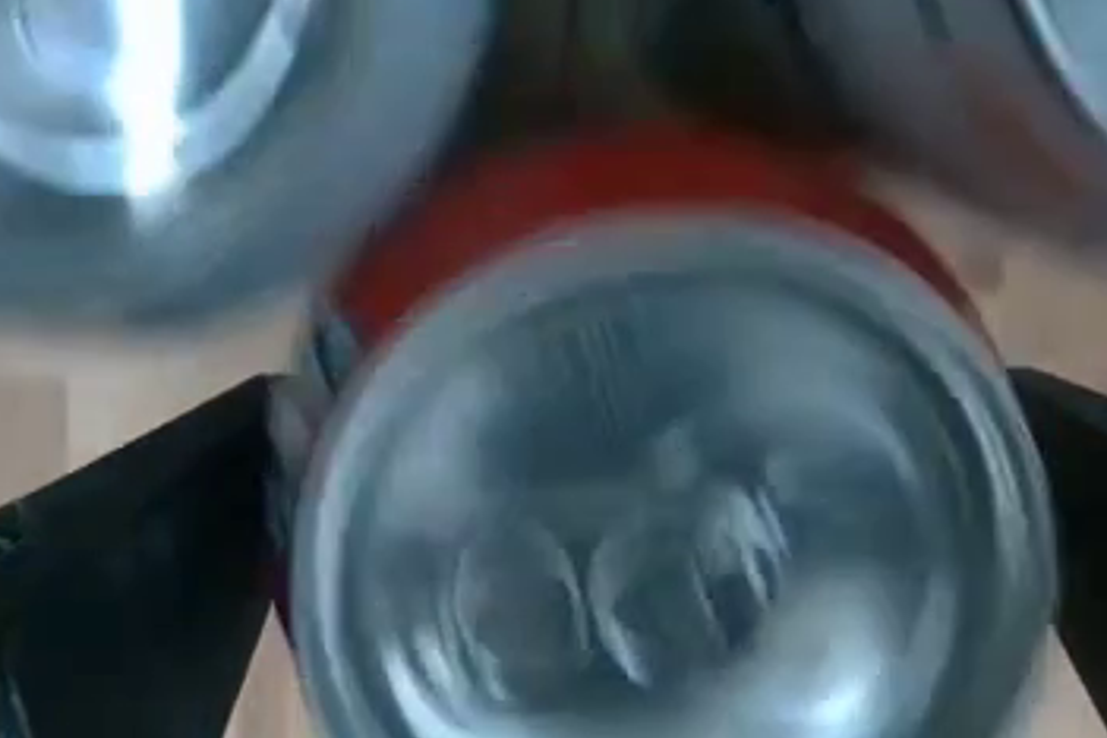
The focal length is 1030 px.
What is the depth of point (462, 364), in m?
0.069
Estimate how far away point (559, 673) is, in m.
0.072
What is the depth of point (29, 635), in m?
0.062
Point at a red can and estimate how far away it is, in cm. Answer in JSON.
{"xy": [673, 578], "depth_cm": 7.2}
